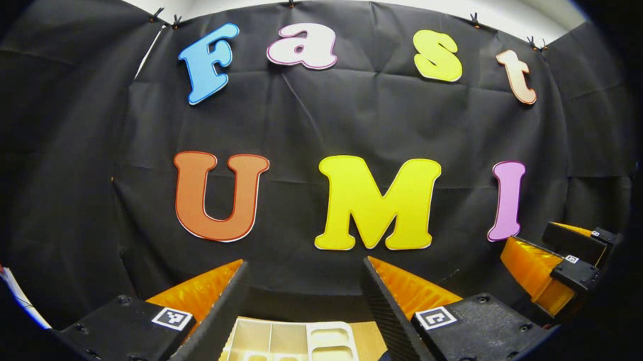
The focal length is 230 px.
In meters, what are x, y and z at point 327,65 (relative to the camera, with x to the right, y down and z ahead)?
(0.022, -0.371, 0.563)

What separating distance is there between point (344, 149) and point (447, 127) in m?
0.304

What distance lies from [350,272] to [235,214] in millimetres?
355

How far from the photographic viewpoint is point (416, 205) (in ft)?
1.784

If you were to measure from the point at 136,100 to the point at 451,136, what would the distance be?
1023 millimetres

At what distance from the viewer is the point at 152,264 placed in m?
0.575

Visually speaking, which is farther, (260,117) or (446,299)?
(260,117)

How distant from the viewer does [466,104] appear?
532 mm

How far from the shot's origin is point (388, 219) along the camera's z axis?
0.547m

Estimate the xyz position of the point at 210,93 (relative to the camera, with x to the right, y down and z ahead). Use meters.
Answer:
(-0.343, -0.302, 0.586)

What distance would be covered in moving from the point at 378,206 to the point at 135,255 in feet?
2.734

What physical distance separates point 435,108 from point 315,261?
0.575 m

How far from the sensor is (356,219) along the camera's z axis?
54.9 centimetres

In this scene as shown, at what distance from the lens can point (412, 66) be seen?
1.775 feet

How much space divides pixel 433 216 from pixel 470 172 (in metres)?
0.181

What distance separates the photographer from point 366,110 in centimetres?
55.9

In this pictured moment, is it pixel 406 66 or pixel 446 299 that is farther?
pixel 406 66

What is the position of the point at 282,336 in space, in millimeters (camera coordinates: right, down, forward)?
(-79, 391, 374)

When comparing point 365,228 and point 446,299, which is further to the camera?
point 365,228

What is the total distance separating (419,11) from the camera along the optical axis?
52.3cm

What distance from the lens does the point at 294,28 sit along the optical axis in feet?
1.866
